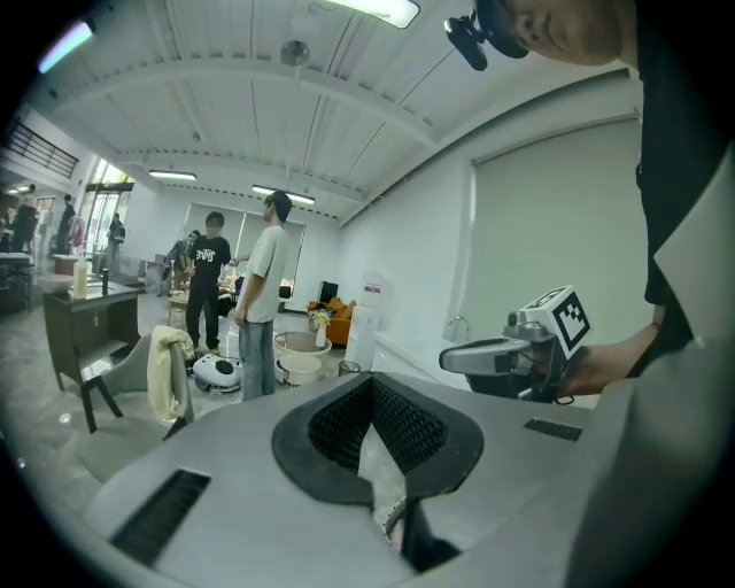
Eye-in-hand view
### Estimate how far from the lens the point at 401,162 is.
7.2 ft.

### Of the two, the point at 303,341 and the point at 284,249, which one is farther back?
The point at 303,341.

### Could you estimate how far the point at 255,201 is from the camera?
13.3 ft.

### From the point at 267,156, how far is the point at 255,201?
7.7 ft.

